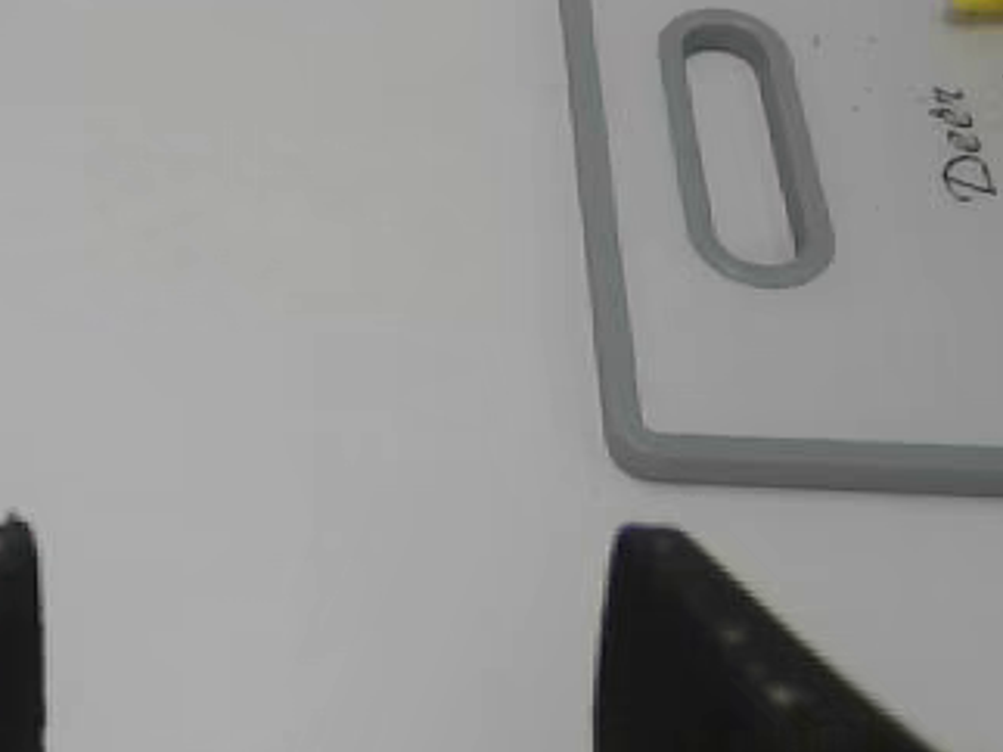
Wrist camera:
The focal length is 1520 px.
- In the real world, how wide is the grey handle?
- 0.04 m
